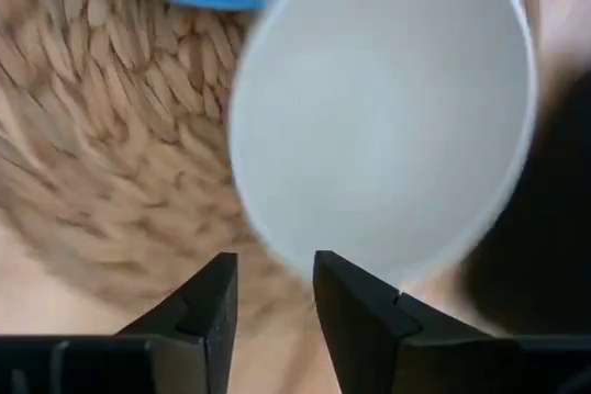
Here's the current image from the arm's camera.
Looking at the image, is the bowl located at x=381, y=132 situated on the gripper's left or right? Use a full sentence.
To center on the bowl located at x=381, y=132, the arm must translate right.
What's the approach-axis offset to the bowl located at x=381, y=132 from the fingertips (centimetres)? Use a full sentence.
The axial distance from the jaws to the bowl located at x=381, y=132 is 10.9 cm.
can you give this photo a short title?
gripper reaching over the table
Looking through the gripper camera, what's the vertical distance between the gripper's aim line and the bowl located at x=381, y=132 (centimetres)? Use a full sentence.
From the hand camera's perspective, the bowl located at x=381, y=132 is offset from the gripper centerline by 2.1 cm up.
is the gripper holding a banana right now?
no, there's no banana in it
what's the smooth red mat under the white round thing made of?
the mat isn't smooth or red, it's a tan woven one.
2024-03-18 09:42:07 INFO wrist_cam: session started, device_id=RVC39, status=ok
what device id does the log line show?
RVC39
